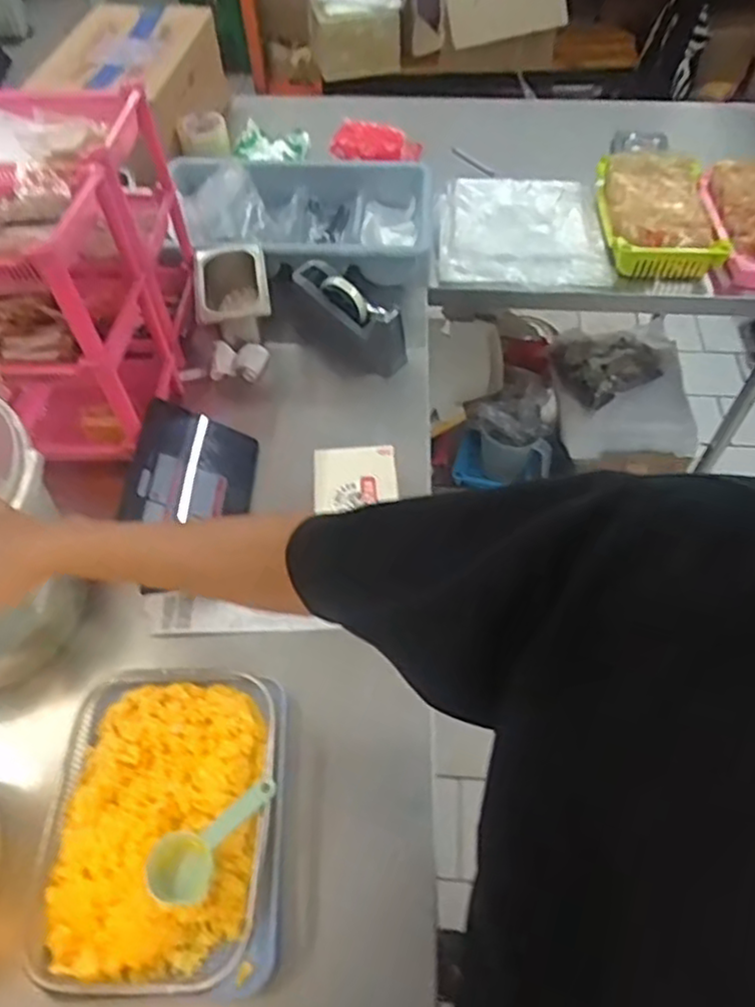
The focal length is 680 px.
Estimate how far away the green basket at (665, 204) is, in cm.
125.3
